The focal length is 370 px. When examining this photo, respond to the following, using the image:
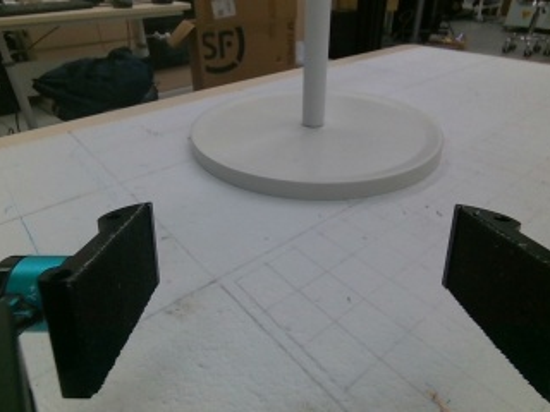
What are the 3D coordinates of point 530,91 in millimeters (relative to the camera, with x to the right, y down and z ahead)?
(298, -134, 442)

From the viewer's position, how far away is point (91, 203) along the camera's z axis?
0.240 metres

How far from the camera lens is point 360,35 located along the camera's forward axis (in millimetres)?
1613

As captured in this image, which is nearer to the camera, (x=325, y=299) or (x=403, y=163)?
(x=325, y=299)

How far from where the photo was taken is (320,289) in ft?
0.578

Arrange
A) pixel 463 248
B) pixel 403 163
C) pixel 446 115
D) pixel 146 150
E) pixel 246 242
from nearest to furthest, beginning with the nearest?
pixel 463 248
pixel 246 242
pixel 403 163
pixel 146 150
pixel 446 115

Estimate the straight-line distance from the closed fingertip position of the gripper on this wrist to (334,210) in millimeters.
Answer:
124

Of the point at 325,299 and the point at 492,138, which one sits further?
the point at 492,138

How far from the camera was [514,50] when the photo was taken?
3076 millimetres

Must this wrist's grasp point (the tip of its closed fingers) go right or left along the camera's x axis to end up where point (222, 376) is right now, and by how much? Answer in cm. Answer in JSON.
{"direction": "left", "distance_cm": 2.7}

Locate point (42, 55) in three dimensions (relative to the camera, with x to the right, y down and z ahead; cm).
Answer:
(-123.5, -79.7, 191.4)

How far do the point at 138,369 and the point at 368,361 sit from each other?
8.8 centimetres

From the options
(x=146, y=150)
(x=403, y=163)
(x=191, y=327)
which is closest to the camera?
(x=191, y=327)

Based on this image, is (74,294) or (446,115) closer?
(74,294)

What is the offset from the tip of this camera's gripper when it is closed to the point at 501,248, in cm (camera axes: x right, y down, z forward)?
(4.4, 0.3, -2.8)

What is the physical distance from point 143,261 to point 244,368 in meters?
0.070

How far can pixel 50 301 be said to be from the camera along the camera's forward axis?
0.203ft

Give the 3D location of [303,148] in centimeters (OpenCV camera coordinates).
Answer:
(2.1, -4.4, 28.4)

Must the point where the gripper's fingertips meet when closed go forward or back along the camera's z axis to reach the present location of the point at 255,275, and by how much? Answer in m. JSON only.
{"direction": "forward", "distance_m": 0.072}

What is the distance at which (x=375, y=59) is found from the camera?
59.3 centimetres

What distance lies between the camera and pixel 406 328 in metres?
0.157

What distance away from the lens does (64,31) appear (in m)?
1.911

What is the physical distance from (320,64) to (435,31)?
3.821 meters

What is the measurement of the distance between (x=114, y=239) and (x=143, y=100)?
1.163m

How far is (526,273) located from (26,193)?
28.4 centimetres

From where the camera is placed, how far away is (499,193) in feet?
0.819

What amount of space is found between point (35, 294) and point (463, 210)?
10.1 centimetres
